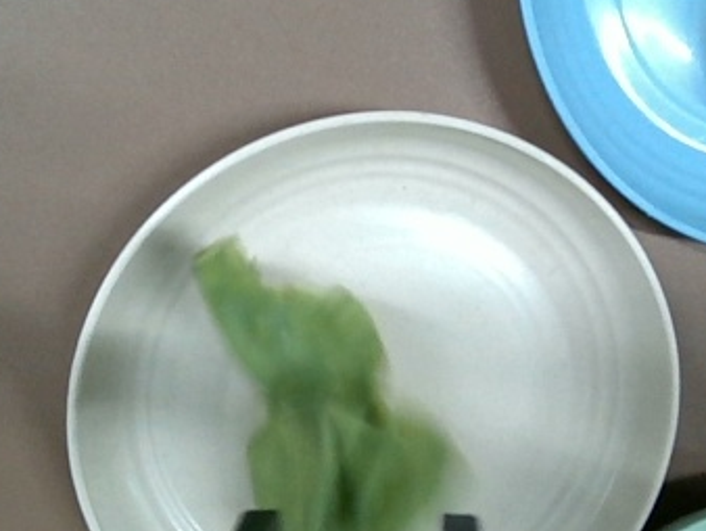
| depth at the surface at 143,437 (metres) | 0.264 |
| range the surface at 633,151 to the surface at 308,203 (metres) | 0.106 |
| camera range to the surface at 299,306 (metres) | 0.261 |
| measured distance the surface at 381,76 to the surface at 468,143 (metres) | 0.039 |
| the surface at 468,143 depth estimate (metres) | 0.245 |
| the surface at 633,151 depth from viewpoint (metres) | 0.257 |
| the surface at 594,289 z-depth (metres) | 0.265 |
